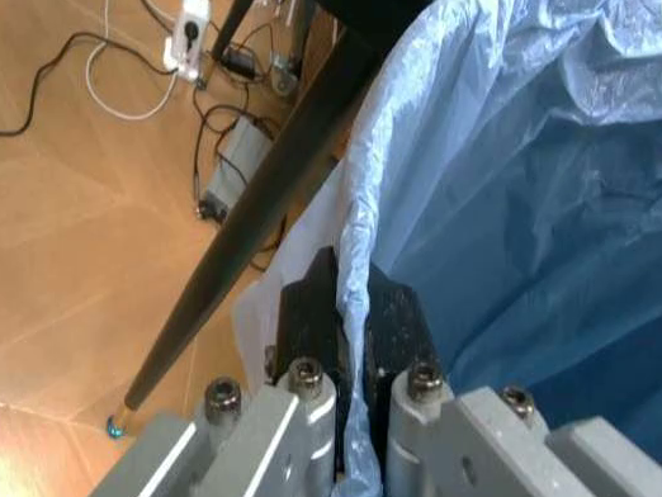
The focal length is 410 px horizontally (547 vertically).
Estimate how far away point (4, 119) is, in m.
0.847
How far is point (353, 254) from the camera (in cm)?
11.4
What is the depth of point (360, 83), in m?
0.339
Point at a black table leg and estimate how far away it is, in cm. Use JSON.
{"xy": [351, 65], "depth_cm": 33.6}
